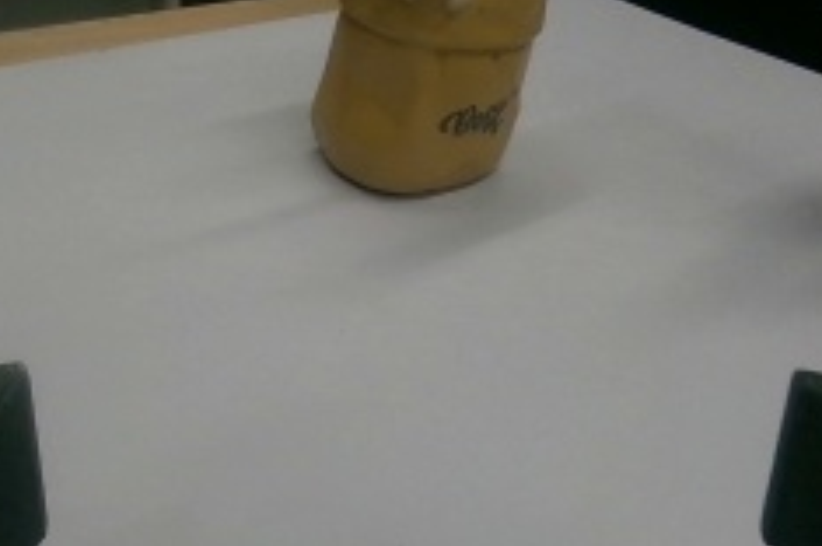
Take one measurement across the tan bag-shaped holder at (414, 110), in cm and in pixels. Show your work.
Real size ≈ 7.4 cm
Edge pixels: (333, 44), (519, 91)
Size in pixels = √((519 - 333)² + (91 - 44)²) = 192 px
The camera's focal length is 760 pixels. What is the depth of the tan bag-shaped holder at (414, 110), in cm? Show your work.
Distance = focal length × real size / size in pixels = 760 × 7.4 / 192 = 29.3 cm
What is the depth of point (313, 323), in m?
0.240
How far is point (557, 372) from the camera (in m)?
0.234
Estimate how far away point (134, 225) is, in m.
0.270
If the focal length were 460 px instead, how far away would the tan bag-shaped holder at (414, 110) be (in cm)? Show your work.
Distance = focal length × real size / size in pixels = 460 × 7.4 / 192 = 17.7 cm
